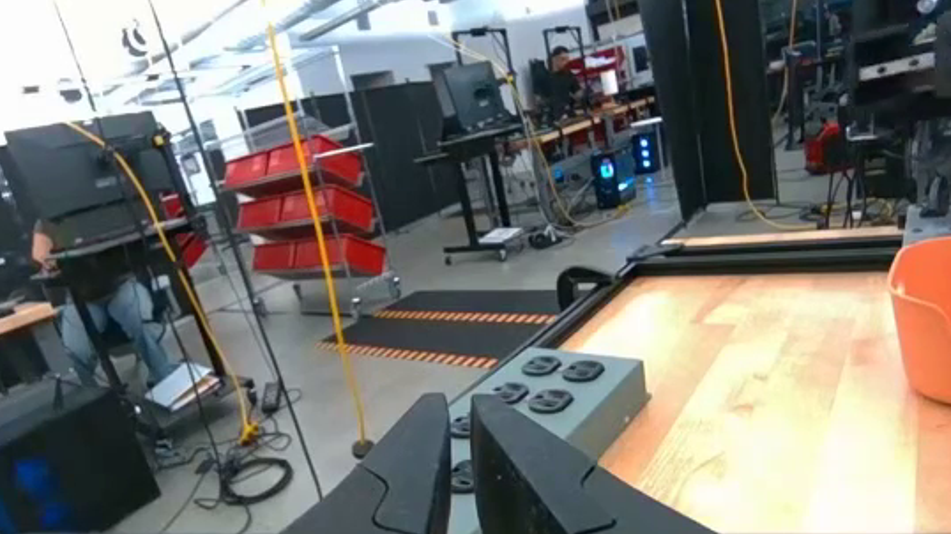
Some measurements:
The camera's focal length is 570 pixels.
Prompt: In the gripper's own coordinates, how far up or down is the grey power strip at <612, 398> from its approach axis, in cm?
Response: 14.6cm down.

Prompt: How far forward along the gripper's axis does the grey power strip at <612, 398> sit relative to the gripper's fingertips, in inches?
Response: 11.1in.

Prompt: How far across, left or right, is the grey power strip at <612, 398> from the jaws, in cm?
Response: 13.3cm right.

